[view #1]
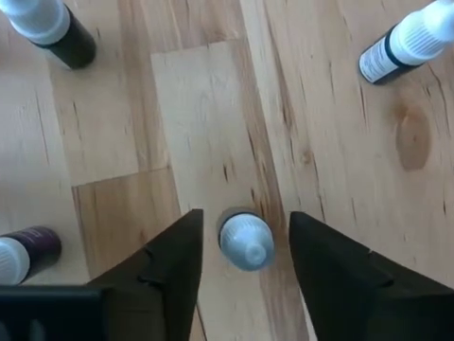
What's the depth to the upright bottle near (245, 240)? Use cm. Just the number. 9.1
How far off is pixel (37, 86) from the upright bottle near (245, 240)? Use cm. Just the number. 11.2
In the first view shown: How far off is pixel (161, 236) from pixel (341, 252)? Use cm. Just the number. 4.6
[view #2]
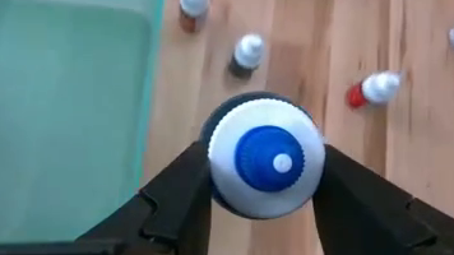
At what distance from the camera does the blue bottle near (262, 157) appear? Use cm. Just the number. 8.7
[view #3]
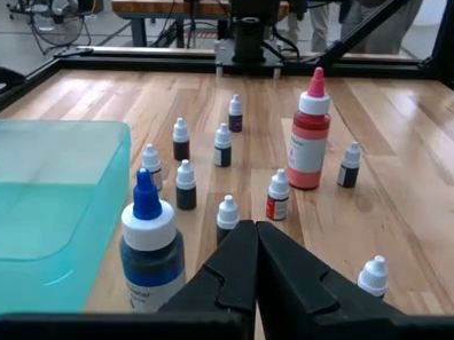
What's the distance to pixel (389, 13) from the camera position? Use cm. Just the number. 66.3
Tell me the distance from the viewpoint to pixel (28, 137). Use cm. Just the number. 36.3
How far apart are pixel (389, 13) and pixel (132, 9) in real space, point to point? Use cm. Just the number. 126.7
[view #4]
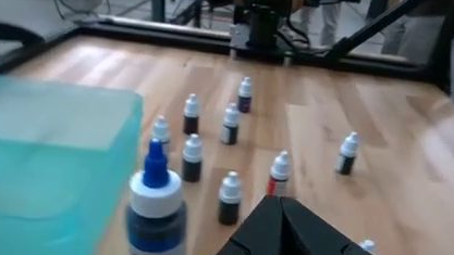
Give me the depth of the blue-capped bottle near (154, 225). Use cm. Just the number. 18.4
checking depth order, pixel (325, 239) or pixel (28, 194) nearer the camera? pixel (325, 239)
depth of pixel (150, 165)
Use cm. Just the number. 18.1
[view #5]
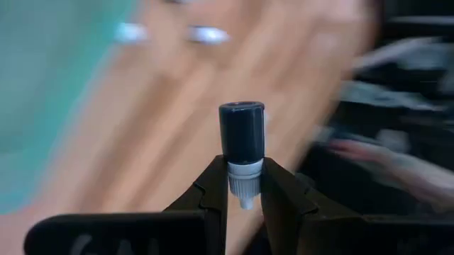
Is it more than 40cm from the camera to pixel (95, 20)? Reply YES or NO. NO
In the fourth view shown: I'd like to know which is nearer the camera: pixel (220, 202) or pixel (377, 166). pixel (220, 202)
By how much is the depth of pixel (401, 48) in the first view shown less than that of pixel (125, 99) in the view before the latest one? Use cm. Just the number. 24.8
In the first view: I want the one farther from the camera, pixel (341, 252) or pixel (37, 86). pixel (37, 86)
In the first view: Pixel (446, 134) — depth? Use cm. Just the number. 14.2
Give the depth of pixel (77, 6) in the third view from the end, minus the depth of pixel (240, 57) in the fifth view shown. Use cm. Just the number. 348.1
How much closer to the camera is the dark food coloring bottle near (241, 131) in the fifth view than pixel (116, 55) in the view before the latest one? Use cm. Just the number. 57.3
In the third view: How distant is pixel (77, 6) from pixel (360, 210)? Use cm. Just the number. 418.3
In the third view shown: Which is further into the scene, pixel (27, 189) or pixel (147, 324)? pixel (27, 189)
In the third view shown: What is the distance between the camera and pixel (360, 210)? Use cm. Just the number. 35.7
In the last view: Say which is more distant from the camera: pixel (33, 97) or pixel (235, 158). pixel (33, 97)
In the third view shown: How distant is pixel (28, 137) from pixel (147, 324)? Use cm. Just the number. 38.1
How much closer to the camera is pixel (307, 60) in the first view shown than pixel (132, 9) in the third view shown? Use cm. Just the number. 149.0
